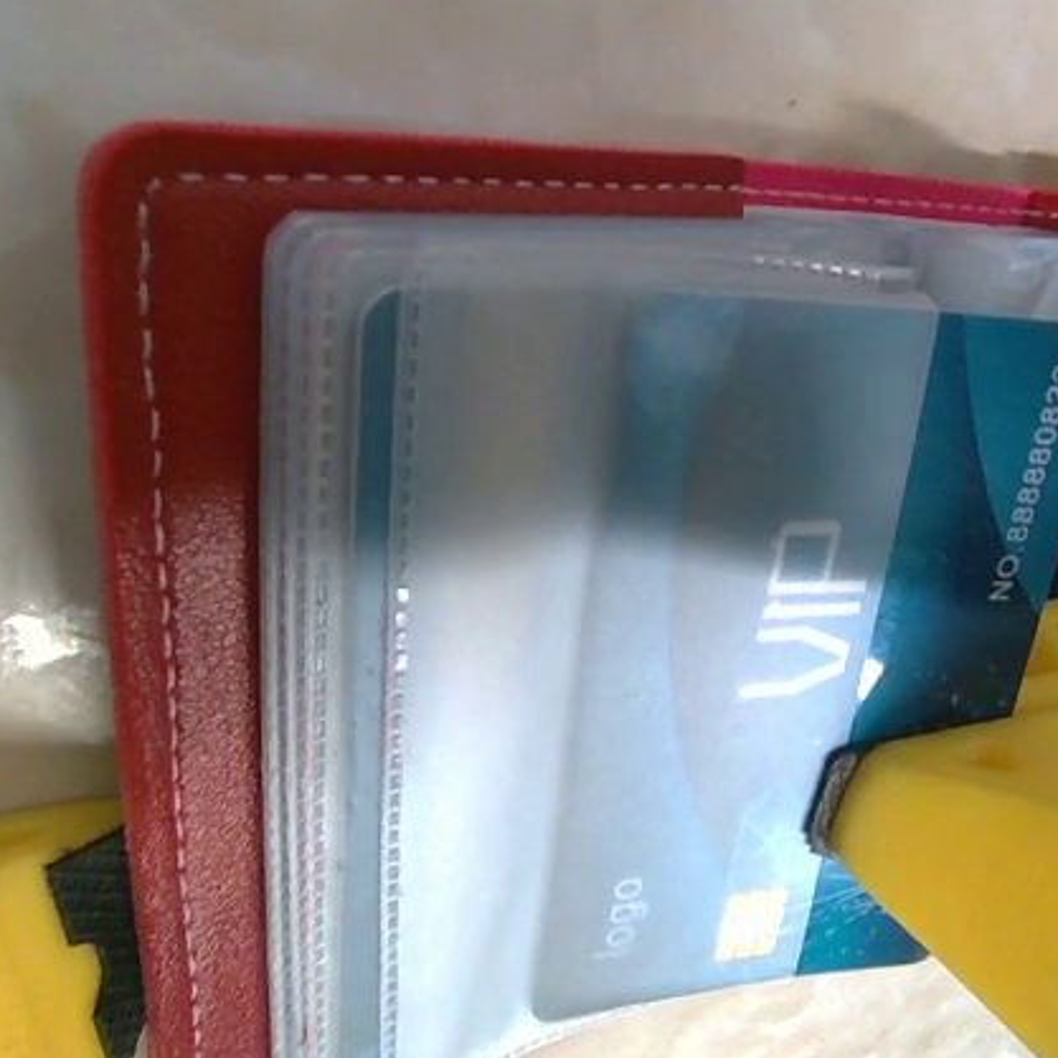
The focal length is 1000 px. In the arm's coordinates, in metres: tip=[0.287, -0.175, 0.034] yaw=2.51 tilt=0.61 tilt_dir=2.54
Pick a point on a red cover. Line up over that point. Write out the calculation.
Red cover: at (186, 201)
Going straight down, the gripper lands at: (606, 778)
Gap right in the picture ≈ -0.028 m
Gap up in the picture ≈ 0.058 m
Picture right, in the arm's axes = (cos(yaw), sin(yaw)) = (cos(2.51), sin(2.51)) = (-0.807, 0.590)
Picture up, in the arm's axes = (-sin(yaw), cos(yaw)) = (-0.590, -0.807)
Move = gap right × picture right + gap up × picture up = -0.028 × (-0.807, 0.590) + 0.058 × (-0.590, -0.807) = (-0.012, -0.063) m
New position = tip + move = (0.287, -0.175) + (-0.012, -0.063) = (0.275, -0.238) m
Length of the move = √((-0.012)² + (-0.063)²) = 0.064 m
Lined up already (within 0.02 m)? 0.064 ≥ 0.02, so no
